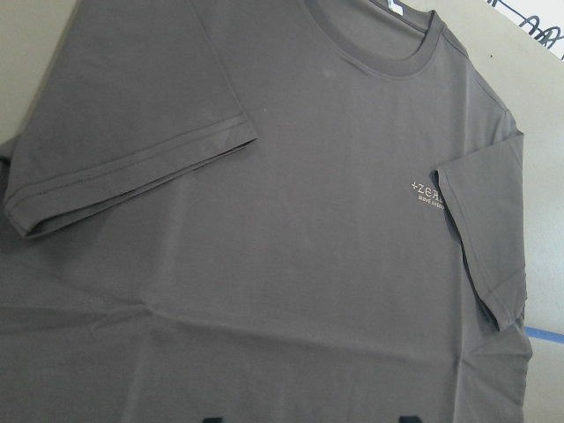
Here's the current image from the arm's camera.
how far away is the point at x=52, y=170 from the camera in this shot About 0.244 metres
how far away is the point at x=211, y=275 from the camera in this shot About 0.282 metres
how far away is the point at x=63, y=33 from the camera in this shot About 0.262 metres
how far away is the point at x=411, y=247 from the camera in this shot About 0.382 metres
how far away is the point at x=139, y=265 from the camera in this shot About 0.259 metres
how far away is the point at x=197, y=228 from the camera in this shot About 0.283 metres
